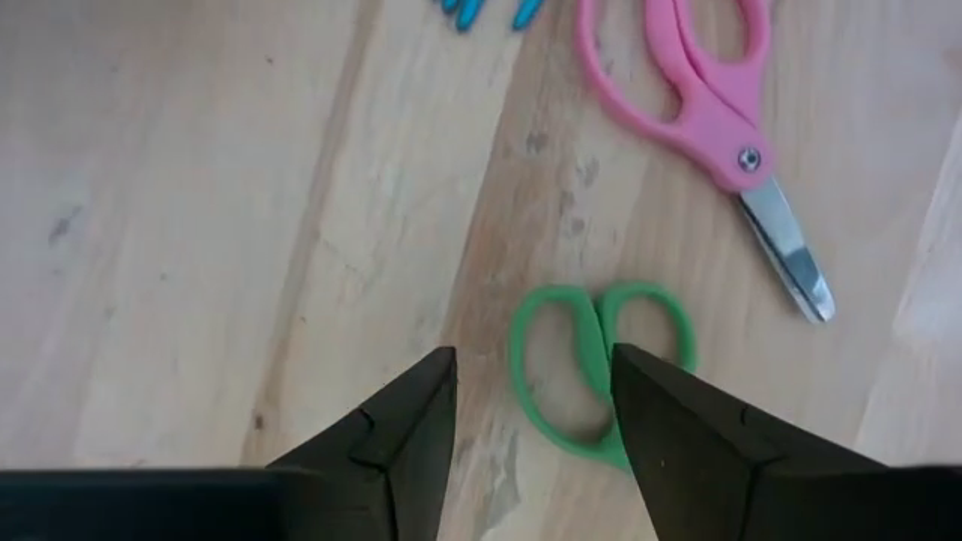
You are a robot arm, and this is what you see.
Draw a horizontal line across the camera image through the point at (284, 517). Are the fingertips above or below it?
above

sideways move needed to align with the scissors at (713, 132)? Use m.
right: 0.057 m

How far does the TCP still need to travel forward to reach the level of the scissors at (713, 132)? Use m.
0.052 m

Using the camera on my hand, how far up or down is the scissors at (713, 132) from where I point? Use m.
up: 0.046 m

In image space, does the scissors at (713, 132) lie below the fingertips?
no

